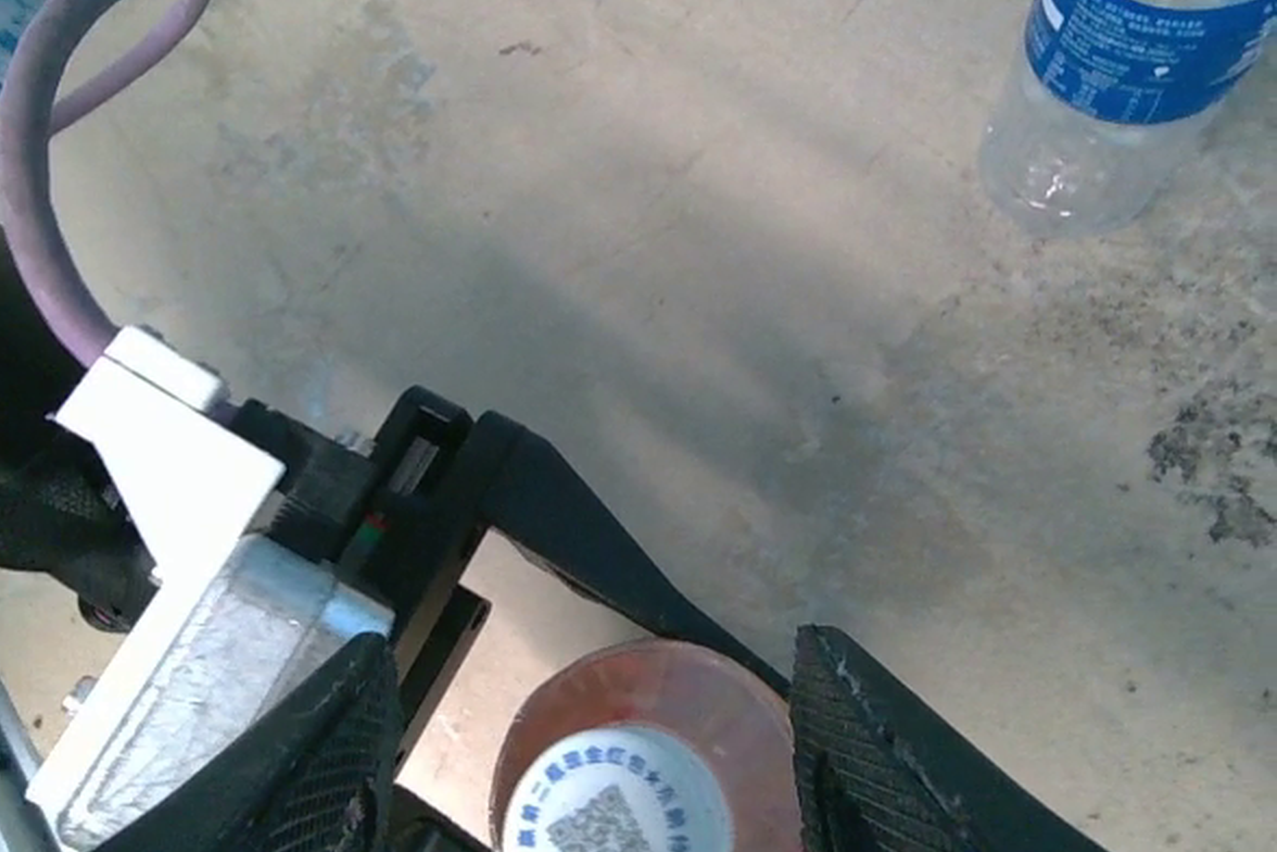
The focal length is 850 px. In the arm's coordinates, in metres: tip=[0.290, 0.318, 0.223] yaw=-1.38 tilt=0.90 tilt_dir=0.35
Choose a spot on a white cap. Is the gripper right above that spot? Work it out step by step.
White cap: pixel (615, 833)
Where the gripper would land: (667, 699)
Offset right in the image ~ -0.004 m
Offset up in the image ~ -0.019 m
Image right, in the arm's axes = (cos(yaw), sin(yaw)) = (cos(-1.38), sin(-1.38)) = (0.190, -0.982)
Image up, in the arm's axes = (-sin(yaw), cos(yaw)) = (0.982, 0.190)
Move = offset right * image right + offset up * image up = -0.004 * (0.190, -0.982) + (-0.019) * (0.982, 0.190) = (-0.019, 0.000) m
New position = tip + move = (0.290, 0.318) + (-0.019, 0.000) = (0.271, 0.318) m
Length of the move = sqrt((-0.019)**2 + 0.000**2) = 0.019 m
Lined up (within 0.02 m)? 0.019 < 0.02, so yes
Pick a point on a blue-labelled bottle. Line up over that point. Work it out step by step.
Blue-labelled bottle: pixel (1147, 44)
Where the gripper would land: (667, 699)
Offset right in the image ~ 0.133 m
Offset up in the image ~ 0.167 m
Image right, in the arm's axes = (cos(yaw), sin(yaw)) = (cos(-1.38), sin(-1.38)) = (0.190, -0.982)
Image up, in the arm's axes = (-sin(yaw), cos(yaw)) = (0.982, 0.190)
Move = offset right * image right + offset up * image up = 0.133 * (0.190, -0.982) + 0.167 * (0.982, 0.190) = (0.189, -0.099) m
New position = tip + move = (0.290, 0.318) + (0.189, -0.099) = (0.479, 0.219) m
Length of the move = sqrt(0.189**2 + (-0.099)**2) = 0.213 m
Lined up before moving (within 0.02 m)? 0.213 >= 0.02, so no
